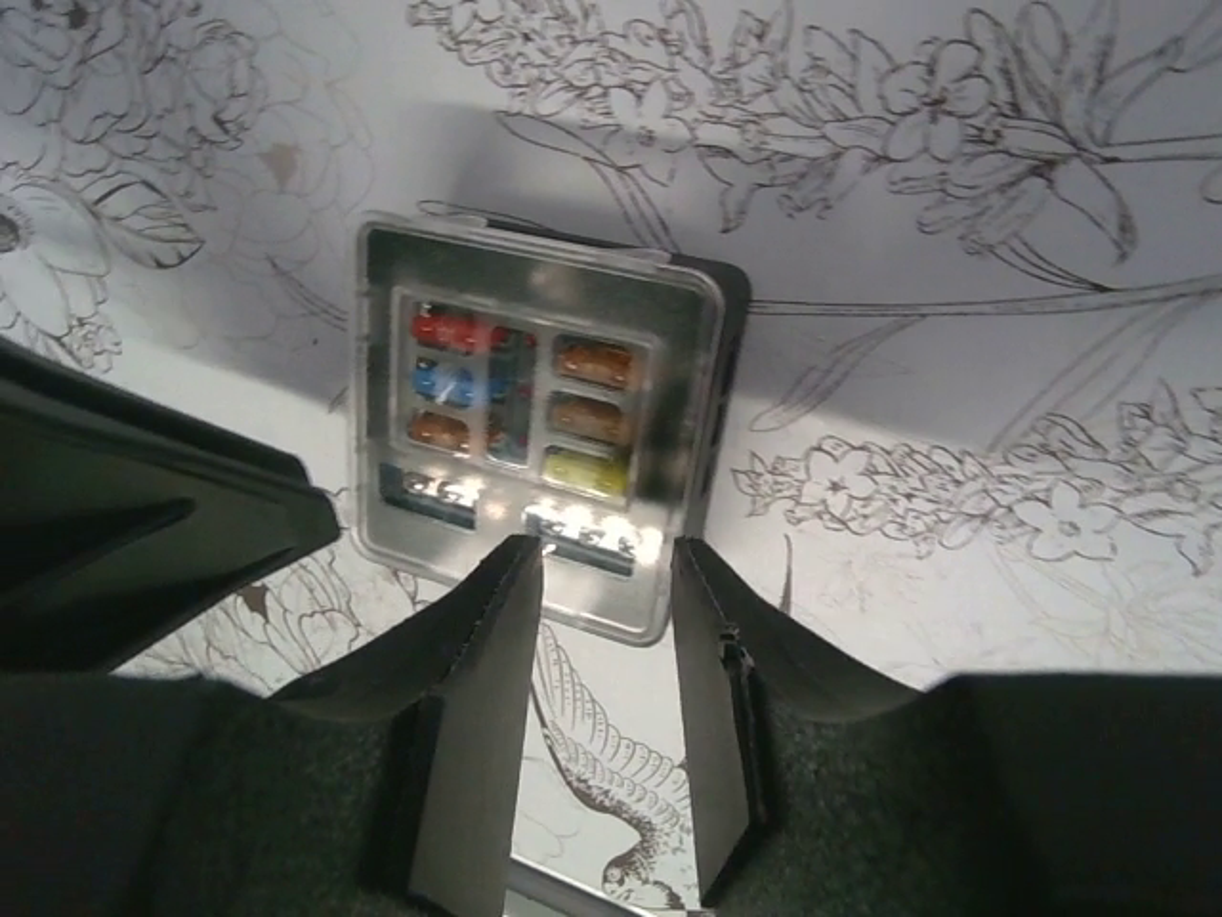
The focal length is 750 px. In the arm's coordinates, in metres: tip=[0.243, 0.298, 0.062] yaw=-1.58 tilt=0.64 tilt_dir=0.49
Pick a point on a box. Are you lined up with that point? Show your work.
Box: pixel (541, 386)
Spot straight below the gripper: (628, 509)
Error right in the image ≈ -0.019 m
Error up in the image ≈ 0.028 m
Image right, in the arm's axes = (cos(yaw), sin(yaw)) = (cos(-1.58), sin(-1.58)) = (-0.009, -1.000)
Image up, in the arm's axes = (-sin(yaw), cos(yaw)) = (1.000, -0.009)
Move = error right × image right + error up × image up = -0.019 × (-0.009, -1.000) + 0.028 × (1.000, -0.009) = (0.028, 0.019) m
Target = tip + move = (0.243, 0.298) + (0.028, 0.019) = (0.271, 0.317) m
Distance to move = √(0.028² + 0.019²) = 0.034 m
Lined up (within 0.02 m)? 0.034 ≥ 0.02, so no
